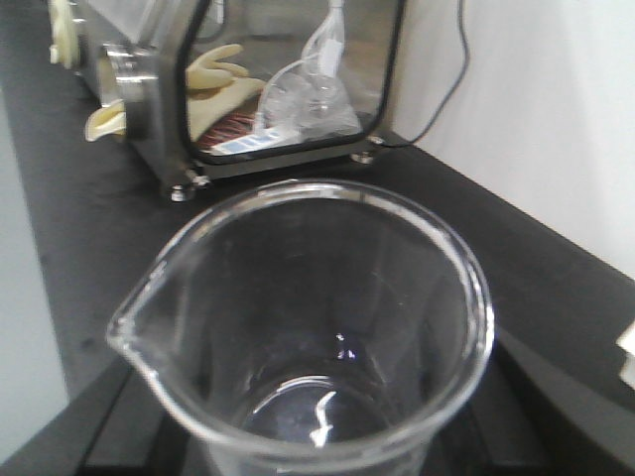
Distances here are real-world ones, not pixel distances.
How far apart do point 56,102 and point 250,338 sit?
3.595 ft

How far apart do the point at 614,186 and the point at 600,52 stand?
189 millimetres

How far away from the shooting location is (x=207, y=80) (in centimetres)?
96.4

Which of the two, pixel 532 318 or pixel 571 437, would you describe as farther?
pixel 532 318

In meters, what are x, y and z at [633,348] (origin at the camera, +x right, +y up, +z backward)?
(0.316, -0.127, -0.494)

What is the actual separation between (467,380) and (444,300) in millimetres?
27

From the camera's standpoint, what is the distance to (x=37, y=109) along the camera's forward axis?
1.00 meters

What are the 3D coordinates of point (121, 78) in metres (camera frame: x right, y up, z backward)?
(-0.279, 0.204, -0.704)

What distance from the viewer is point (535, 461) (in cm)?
7.9

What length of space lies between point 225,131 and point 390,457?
2.722 feet

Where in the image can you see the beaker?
[309, 327]

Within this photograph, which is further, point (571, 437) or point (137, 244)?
point (137, 244)

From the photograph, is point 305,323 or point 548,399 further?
point 305,323

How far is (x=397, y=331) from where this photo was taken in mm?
125

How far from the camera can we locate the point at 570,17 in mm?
708

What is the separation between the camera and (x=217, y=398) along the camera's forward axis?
117mm

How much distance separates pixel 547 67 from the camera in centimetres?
75.4

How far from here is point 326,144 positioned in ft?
2.81
